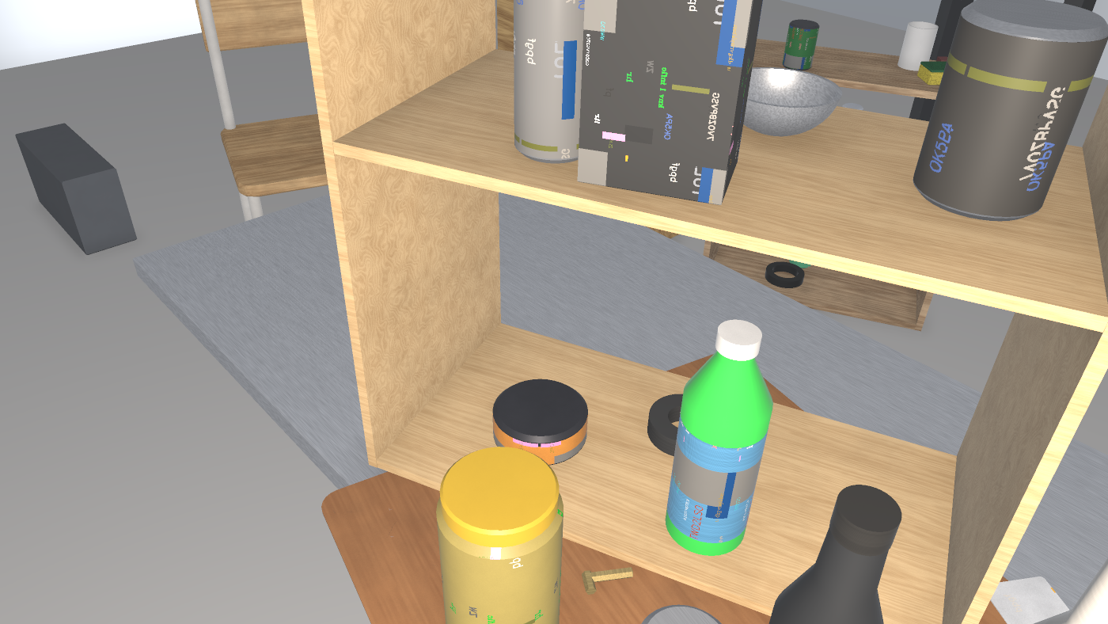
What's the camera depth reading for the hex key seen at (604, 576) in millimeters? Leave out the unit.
636
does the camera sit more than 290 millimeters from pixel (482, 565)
yes
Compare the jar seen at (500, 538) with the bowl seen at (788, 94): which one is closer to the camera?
jar
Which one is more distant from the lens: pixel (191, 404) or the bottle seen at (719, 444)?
pixel (191, 404)
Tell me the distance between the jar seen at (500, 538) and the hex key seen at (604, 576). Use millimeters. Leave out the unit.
168
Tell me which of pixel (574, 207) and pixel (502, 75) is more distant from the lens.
pixel (502, 75)
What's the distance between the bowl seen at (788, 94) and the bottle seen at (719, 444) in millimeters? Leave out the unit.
262
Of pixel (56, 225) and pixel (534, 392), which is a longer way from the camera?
pixel (56, 225)
